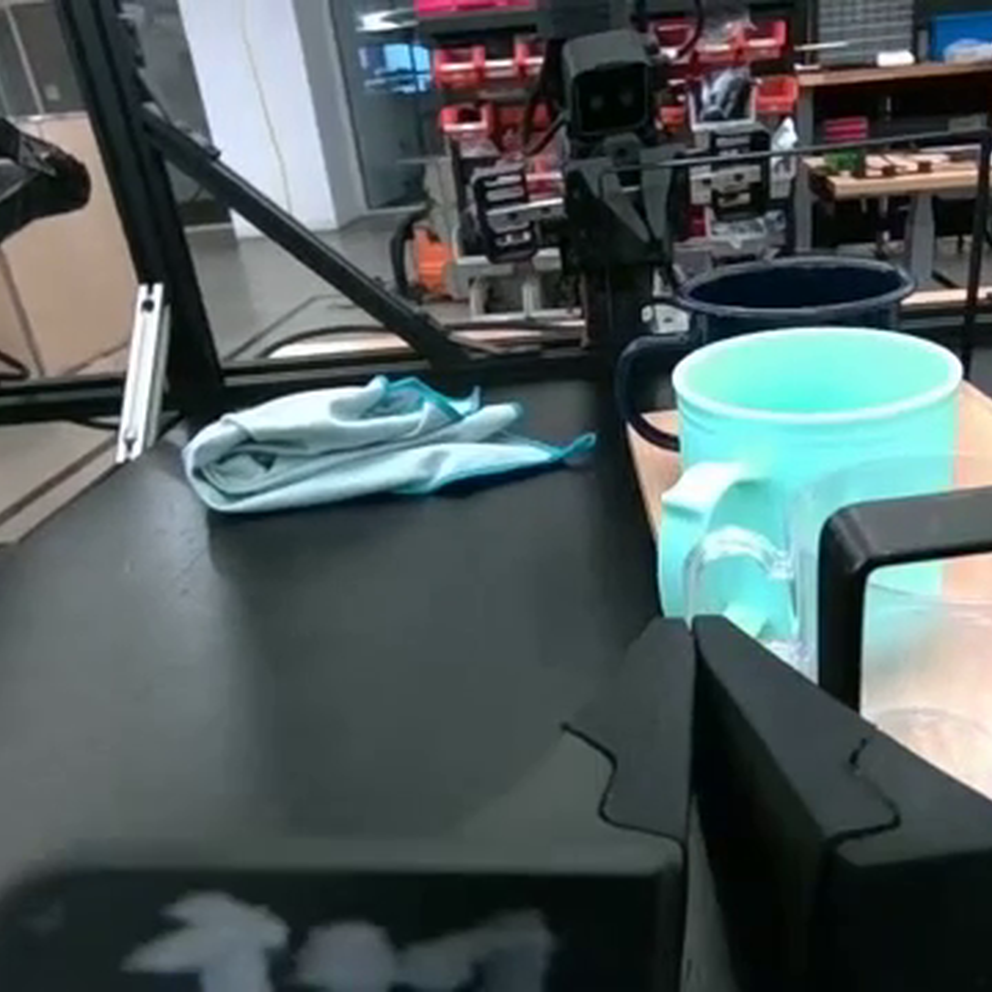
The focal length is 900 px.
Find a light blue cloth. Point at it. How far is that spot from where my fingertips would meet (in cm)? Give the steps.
Where the fingertips would meet: pixel (686, 655), depth ≈ 10.9 cm
Light blue cloth: pixel (329, 445), depth ≈ 55.7 cm
Forward = object depth − fingertip depth = 55.7 − 10.9 = 44.8 cm
Right of the fingertips ≈ -17.9 cm
Down from the fingertips ≈ -5.5 cm
Distance = √(forward² + right² + down²) = √(44.8² + (-17.9)² + (-5.5)²) = 48.6 cm
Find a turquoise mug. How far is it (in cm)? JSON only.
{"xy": [830, 373], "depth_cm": 29.9}
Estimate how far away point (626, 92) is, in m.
0.526
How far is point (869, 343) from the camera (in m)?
0.292
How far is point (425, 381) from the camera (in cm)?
75.4
